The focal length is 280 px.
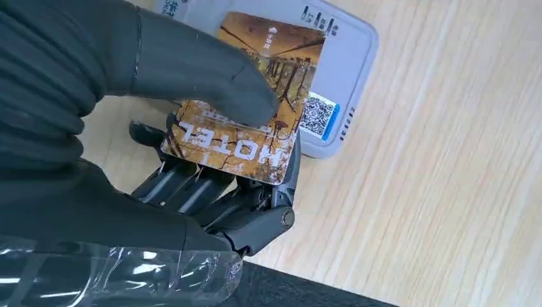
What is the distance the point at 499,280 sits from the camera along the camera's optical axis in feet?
0.741

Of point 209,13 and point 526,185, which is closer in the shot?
point 209,13

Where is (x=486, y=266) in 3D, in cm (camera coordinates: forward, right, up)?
(22.2, 17.4, -9.0)

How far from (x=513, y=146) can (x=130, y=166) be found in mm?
280

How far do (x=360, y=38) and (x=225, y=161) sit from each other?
11.6 centimetres

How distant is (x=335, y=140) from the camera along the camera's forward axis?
6.74 inches

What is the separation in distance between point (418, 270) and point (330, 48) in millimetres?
177

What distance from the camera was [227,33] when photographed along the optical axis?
0.438ft

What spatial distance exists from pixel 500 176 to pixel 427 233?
74mm

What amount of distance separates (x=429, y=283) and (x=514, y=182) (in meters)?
0.106

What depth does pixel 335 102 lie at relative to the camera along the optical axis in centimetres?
16.9

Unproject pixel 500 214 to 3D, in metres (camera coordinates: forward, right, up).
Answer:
(0.218, 0.182, -0.047)

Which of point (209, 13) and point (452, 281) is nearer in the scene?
point (209, 13)

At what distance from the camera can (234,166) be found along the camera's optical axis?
0.116 meters

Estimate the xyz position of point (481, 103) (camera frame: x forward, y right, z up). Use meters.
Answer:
(0.204, 0.157, 0.038)

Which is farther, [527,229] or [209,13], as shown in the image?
[527,229]

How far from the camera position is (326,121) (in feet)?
0.555

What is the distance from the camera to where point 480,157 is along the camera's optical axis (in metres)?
0.209

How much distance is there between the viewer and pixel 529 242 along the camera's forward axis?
228 mm

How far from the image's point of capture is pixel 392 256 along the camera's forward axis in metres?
0.204

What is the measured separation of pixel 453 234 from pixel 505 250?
0.054 metres
